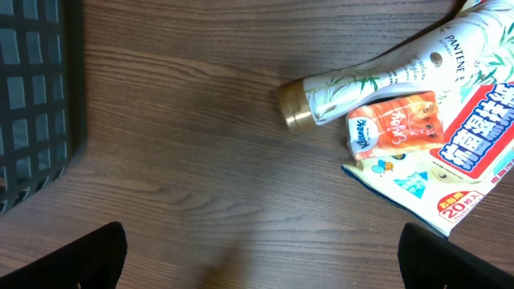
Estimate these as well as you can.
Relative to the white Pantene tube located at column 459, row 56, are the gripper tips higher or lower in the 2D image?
In the 2D image, the gripper tips appear lower than the white Pantene tube located at column 459, row 56.
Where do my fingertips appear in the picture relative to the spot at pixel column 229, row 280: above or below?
In the picture, the fingertips are above the spot at pixel column 229, row 280.
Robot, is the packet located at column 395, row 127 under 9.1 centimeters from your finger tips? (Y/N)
N
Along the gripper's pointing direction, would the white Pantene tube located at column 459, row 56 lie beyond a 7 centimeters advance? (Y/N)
Y
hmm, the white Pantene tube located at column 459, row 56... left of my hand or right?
Looks like right.
